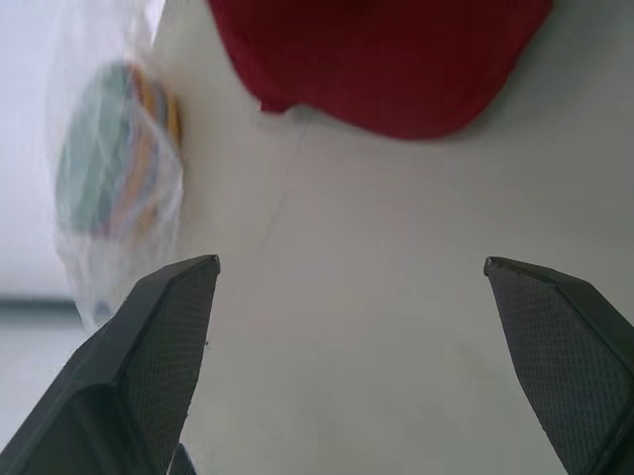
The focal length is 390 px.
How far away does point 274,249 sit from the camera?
0.31 m

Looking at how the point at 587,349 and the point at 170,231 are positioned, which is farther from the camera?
the point at 170,231

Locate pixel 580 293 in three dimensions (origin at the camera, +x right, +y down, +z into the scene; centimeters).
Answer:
(5.1, 1.0, 7.4)

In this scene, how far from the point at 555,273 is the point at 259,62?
0.766ft

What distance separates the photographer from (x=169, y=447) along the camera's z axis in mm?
69

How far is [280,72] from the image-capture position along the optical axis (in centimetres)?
25.9

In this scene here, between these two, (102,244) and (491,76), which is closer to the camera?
(491,76)

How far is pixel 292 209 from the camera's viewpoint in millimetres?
302

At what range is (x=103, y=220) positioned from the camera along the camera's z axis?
0.42 metres

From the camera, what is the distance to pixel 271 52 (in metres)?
0.25

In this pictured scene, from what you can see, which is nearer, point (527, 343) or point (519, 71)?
point (527, 343)

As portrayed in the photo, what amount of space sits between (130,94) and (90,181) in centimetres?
10.9

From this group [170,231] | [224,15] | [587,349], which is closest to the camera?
[587,349]

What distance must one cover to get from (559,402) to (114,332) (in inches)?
3.20

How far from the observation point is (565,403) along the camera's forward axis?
0.234 ft

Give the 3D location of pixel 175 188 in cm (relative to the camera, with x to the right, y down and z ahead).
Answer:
(-14.3, -5.2, 39.6)

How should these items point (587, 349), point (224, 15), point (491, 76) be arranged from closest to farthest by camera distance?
point (587, 349) → point (491, 76) → point (224, 15)

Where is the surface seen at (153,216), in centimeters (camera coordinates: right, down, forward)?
(-17.4, -2.5, 41.5)

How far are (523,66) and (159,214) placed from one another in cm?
35.1

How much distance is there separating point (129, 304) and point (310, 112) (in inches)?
10.30

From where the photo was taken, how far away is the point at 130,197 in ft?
1.33

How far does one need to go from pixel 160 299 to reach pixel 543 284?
0.07 meters

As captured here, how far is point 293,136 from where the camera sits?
0.32 meters
